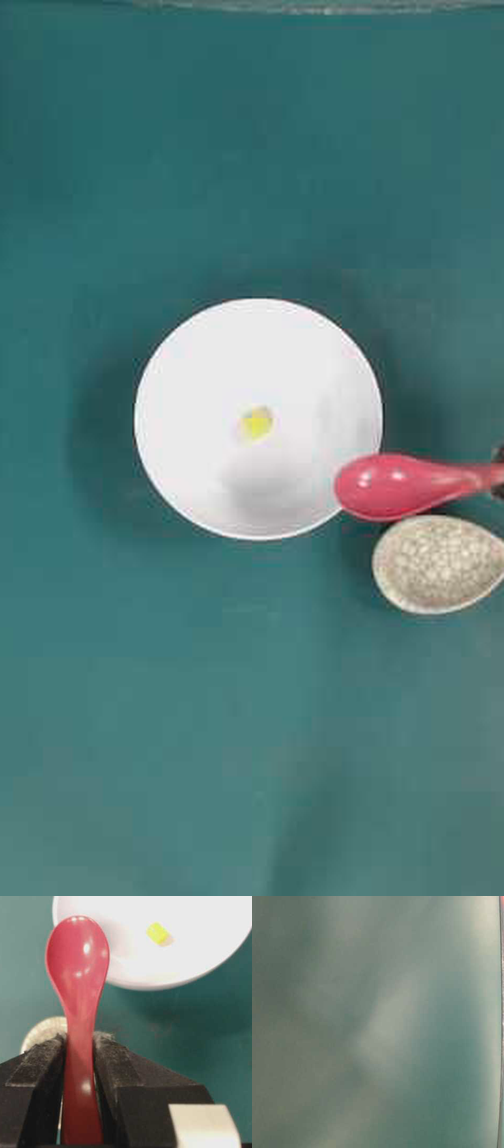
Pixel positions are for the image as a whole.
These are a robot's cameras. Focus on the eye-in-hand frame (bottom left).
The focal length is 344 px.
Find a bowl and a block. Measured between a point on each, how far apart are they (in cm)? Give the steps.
Bowl: pixel (182, 943), depth ≈ 30.4 cm
Block: pixel (156, 932), depth ≈ 30.0 cm
Difference across the image ≈ 2.5 cm
Depth difference = 30.4 - 30.0 = 0.4 cm
Distance = √(difference across the image² + depth difference²) = √(2.5² + 0.4²) = 2.5 cm
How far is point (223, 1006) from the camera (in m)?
0.294
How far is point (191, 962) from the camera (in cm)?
28.3
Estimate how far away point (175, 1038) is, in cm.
29.3
